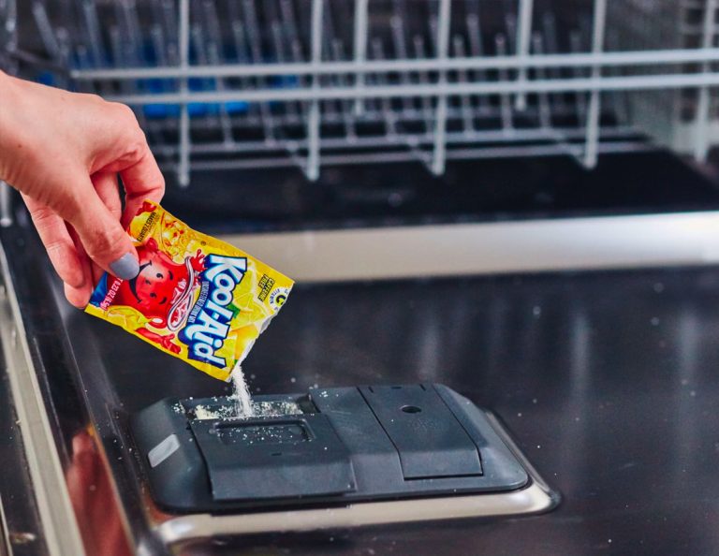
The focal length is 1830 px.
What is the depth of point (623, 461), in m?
1.083
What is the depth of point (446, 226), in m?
1.430
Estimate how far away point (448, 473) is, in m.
1.032
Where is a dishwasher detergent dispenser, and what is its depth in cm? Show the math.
Position in the image: (337, 455)
Endpoints: (139, 447), (535, 474)
Apparent size = sqrt((535 - 139)**2 + (474 - 447)**2) = 397 px
Physical size ~ 22.5 cm
Distance from the camera = focal length * physical size / apparent size = 1830 * 22.5 / 397 = 103.7 cm
